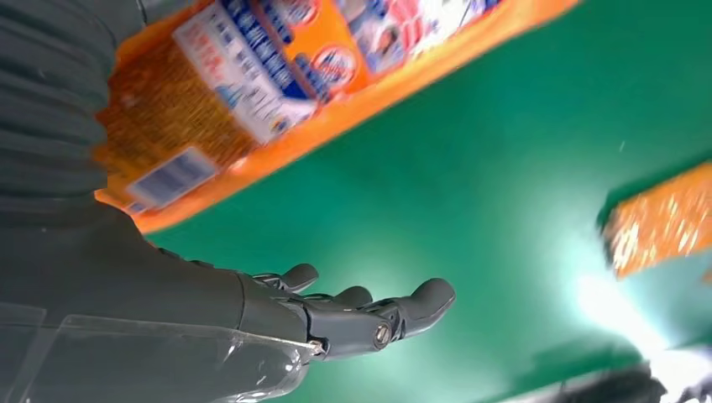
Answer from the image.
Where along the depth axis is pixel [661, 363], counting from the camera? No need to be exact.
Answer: 0.53 m
